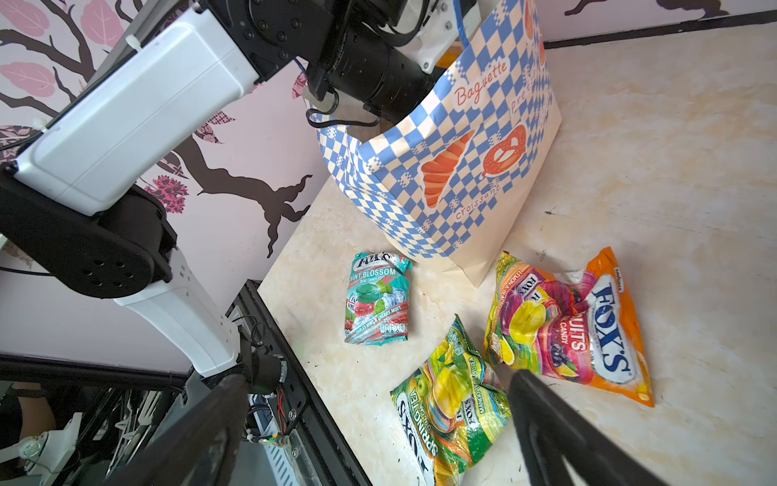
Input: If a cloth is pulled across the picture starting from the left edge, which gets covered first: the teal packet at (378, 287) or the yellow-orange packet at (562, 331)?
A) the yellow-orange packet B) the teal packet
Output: B
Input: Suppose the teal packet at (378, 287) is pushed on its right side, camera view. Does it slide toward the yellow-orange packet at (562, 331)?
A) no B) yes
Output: A
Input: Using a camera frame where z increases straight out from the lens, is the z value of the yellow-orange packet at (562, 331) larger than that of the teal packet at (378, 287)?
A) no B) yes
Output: A
